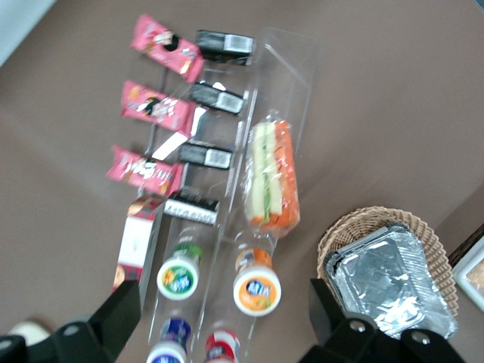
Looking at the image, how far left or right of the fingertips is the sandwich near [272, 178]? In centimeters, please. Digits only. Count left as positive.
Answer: -3.9
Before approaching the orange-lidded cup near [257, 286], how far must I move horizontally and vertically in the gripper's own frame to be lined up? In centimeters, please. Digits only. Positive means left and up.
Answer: (-2.3, -8.7)
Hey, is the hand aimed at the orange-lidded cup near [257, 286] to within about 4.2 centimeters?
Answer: No
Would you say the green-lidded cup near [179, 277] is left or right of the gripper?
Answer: left
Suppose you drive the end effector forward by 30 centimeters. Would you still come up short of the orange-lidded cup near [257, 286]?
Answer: No
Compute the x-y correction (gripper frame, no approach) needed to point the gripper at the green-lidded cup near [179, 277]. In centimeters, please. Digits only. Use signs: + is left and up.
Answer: (7.9, -10.4)
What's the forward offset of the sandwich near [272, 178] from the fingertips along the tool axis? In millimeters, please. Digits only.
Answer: 175
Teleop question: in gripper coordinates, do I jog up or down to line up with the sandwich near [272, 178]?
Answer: up
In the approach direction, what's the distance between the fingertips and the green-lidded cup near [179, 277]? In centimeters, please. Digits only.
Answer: 22.2
